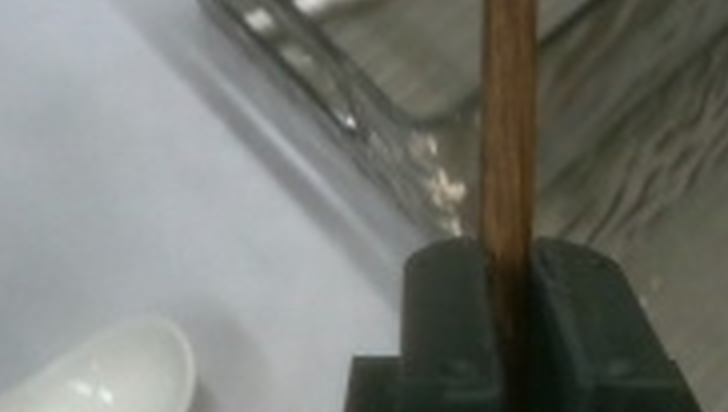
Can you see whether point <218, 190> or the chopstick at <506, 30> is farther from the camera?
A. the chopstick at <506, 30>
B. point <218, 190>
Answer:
B
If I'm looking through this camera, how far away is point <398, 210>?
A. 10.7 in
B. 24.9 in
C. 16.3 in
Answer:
A
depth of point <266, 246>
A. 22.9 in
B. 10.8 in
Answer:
B
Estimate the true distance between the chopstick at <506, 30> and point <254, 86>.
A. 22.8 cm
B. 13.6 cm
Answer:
A
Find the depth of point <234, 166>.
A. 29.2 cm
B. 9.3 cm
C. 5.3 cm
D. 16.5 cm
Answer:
A
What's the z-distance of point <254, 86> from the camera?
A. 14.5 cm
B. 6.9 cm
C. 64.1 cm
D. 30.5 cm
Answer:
D
